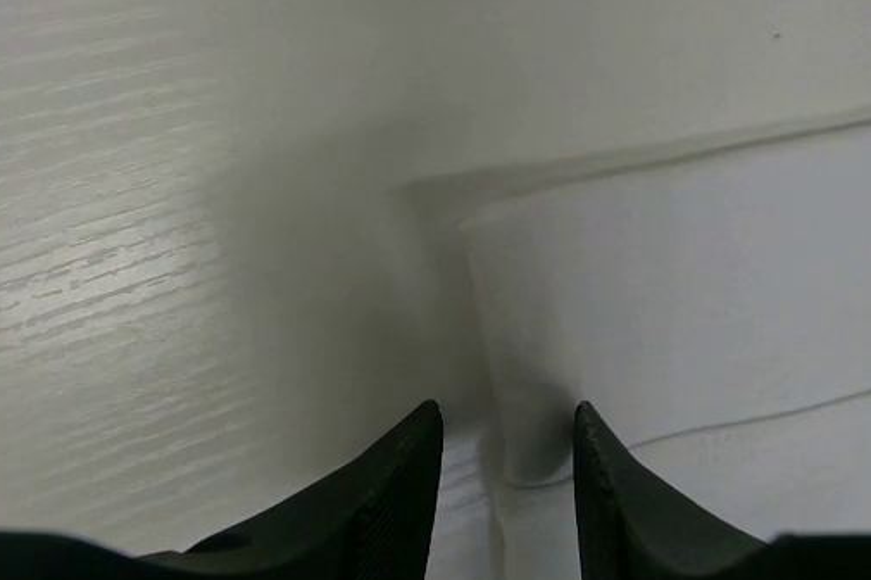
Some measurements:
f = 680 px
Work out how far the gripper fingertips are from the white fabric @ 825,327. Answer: approx. 90 millimetres
